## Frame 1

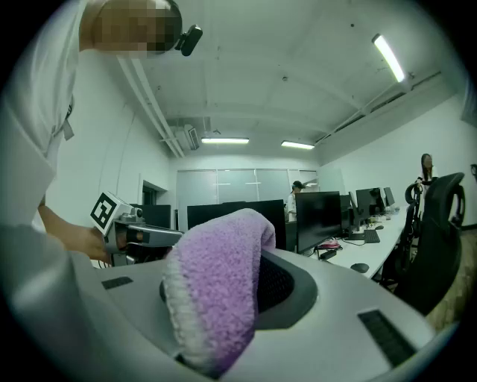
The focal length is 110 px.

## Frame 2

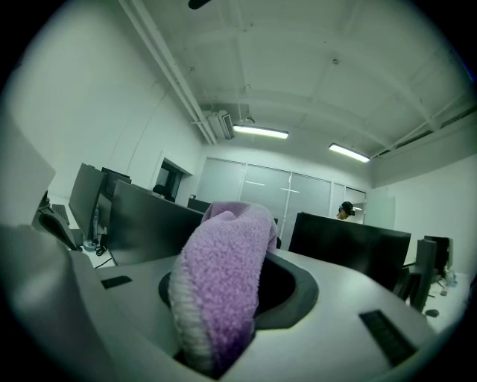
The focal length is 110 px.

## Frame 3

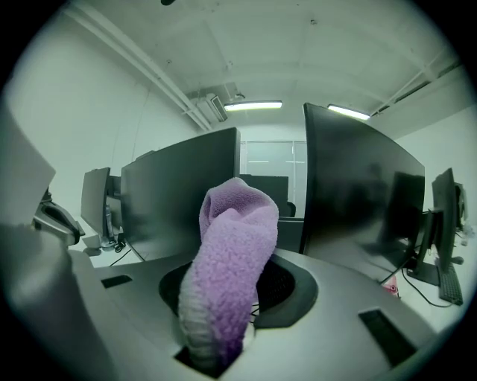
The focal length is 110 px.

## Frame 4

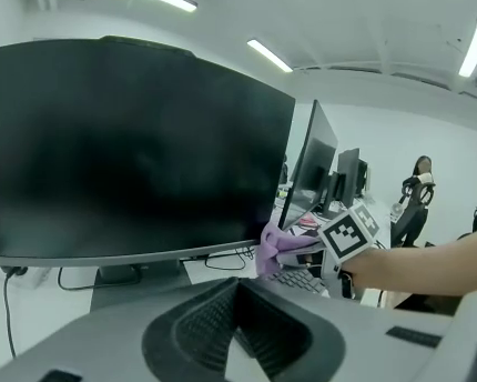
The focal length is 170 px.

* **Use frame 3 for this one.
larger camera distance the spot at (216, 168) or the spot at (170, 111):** The spot at (170, 111)
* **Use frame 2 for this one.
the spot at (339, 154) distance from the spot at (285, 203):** 8 feet
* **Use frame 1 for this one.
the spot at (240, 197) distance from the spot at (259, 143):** 7 feet
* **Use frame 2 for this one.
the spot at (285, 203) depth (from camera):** 9 feet
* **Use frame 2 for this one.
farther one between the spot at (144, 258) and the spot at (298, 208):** The spot at (298, 208)
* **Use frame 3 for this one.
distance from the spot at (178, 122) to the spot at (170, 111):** 1 foot
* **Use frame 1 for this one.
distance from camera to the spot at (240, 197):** 11 feet
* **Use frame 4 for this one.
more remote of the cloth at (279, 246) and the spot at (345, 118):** The spot at (345, 118)
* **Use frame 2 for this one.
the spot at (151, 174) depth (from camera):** 6 feet
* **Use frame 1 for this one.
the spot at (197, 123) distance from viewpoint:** 9 feet
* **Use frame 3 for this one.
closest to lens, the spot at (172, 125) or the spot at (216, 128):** The spot at (172, 125)
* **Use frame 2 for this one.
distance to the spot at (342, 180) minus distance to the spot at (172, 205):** 8 feet
